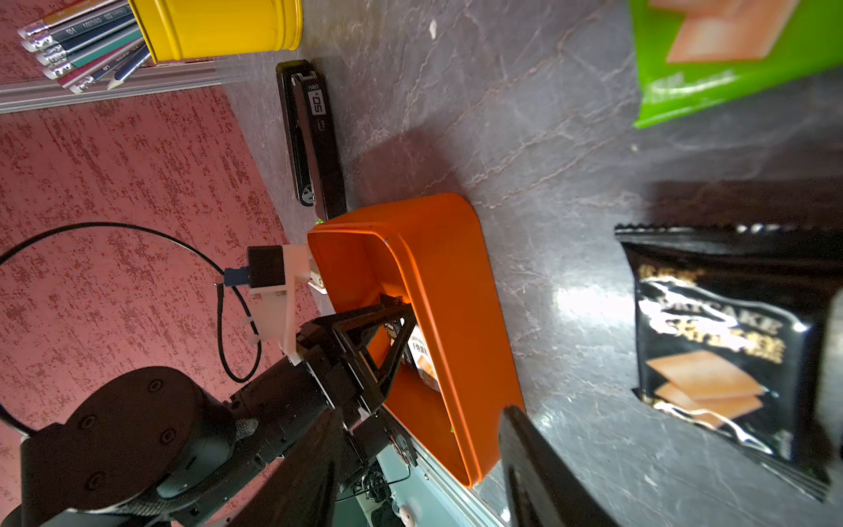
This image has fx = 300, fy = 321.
If the black packet at (736,290) were slid left in the camera's view with the gripper held still, would the two get closer?
=> Yes.
To grab the black packet at (736,290), should the gripper head left or right in the camera's view?
=> Right.
